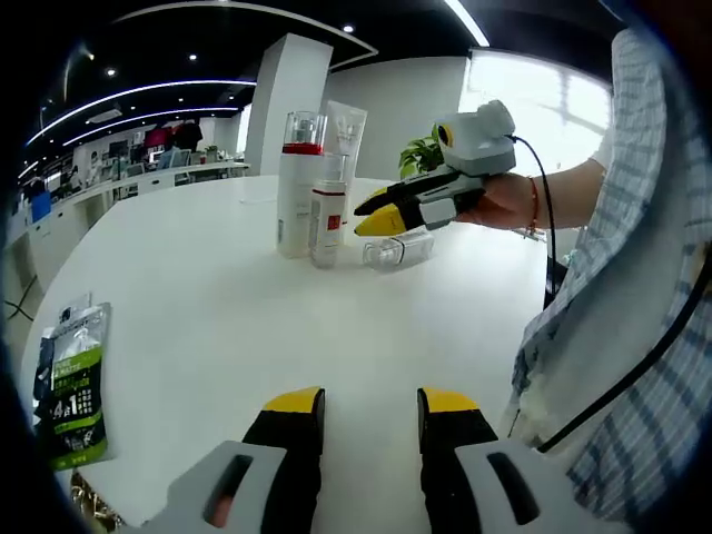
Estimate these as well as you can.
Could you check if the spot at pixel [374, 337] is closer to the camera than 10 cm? No.
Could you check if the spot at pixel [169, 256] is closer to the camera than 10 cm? No.
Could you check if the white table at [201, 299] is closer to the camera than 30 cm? Yes.
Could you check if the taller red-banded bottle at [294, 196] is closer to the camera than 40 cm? Yes.
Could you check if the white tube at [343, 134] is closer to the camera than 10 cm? No.
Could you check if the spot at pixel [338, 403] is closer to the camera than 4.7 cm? No.
